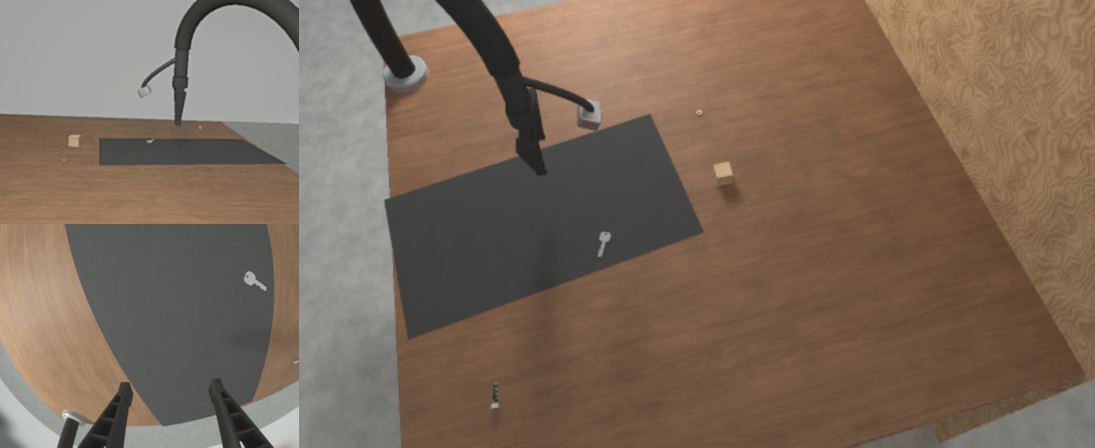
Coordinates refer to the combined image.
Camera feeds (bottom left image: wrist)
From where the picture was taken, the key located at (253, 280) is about 5.7 in away.
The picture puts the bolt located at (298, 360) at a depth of 8.1 in.
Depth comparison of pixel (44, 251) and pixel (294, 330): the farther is pixel (294, 330).
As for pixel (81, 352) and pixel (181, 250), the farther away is pixel (81, 352).
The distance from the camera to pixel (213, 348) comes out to 8.2 in.
